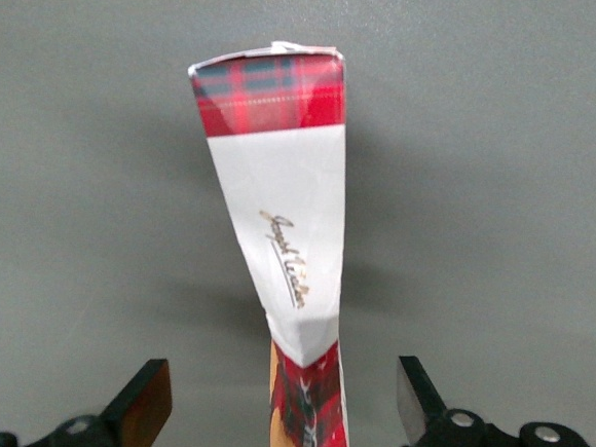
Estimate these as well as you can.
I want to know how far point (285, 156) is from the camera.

Point (285, 156) sits about 11.5 cm away.

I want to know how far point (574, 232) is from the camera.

Point (574, 232) sits about 22.7 cm away.

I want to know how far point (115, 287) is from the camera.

Point (115, 287) sits about 25.9 cm away.

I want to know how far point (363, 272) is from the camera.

Point (363, 272) sits about 24.5 cm away.

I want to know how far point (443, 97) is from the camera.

Point (443, 97) sits about 20.3 cm away.

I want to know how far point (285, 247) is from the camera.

Point (285, 247) sits about 12.1 cm away.

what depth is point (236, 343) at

Somewhere near 27.1 cm.

